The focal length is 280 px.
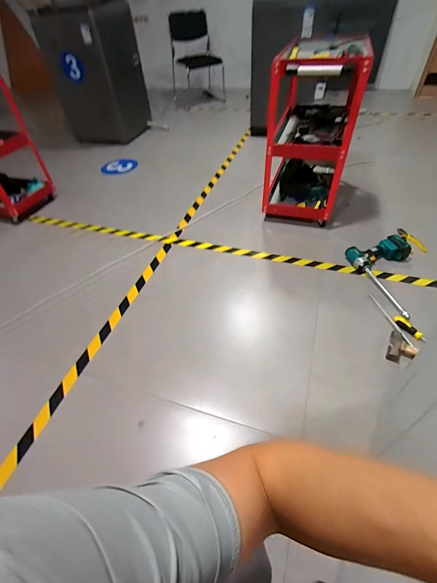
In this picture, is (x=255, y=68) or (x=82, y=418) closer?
(x=82, y=418)

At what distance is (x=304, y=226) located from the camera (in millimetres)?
1539

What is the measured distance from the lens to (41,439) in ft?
2.739

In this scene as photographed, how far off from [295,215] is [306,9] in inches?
55.28

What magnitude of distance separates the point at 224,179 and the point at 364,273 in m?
1.248

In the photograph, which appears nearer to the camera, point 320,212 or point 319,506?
point 319,506

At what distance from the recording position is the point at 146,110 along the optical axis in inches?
94.32

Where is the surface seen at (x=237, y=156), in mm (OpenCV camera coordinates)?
(147, -1035, 2171)

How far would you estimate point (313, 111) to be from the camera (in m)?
1.542

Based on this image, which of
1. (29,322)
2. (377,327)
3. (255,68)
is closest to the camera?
(377,327)

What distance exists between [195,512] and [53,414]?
2.929 ft

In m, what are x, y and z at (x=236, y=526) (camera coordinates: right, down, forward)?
(0.013, 0.174, 0.210)

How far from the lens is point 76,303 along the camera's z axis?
4.246 ft

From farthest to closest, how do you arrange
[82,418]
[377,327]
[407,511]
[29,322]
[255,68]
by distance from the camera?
[255,68]
[29,322]
[377,327]
[82,418]
[407,511]

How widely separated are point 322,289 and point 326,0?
1.897 meters

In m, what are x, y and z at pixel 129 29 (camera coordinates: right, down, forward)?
(-0.643, -1.895, 2.057)

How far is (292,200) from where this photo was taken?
62.69 inches

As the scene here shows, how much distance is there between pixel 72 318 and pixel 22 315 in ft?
0.617

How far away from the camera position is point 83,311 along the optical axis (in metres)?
1.318

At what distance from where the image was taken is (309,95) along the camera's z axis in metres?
2.295

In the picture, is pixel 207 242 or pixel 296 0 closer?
pixel 207 242

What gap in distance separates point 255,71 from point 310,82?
1.666 ft

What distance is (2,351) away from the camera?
115.5 cm
